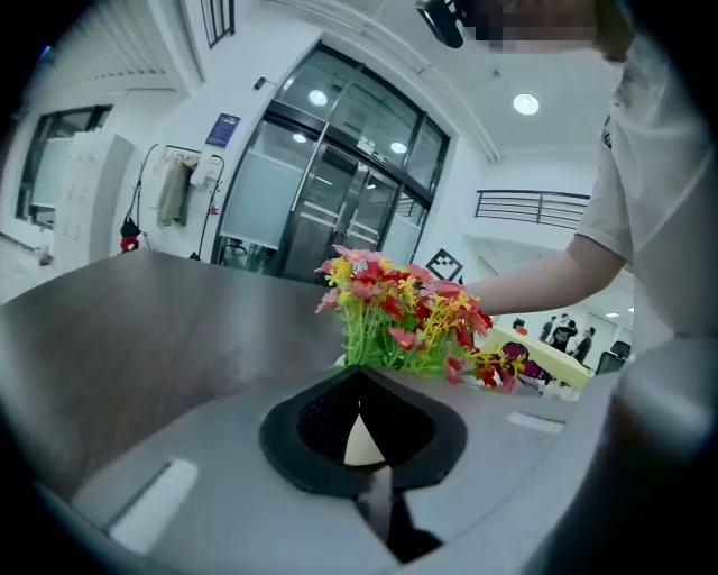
depth reading for point (255, 261) (m): 2.36
point (450, 164) range from camera (m): 3.08
closer one (point (232, 219), point (373, 249)): point (232, 219)
greater camera distance (point (240, 239), point (447, 204)): point (447, 204)
point (404, 207) distance from lens (m): 3.22
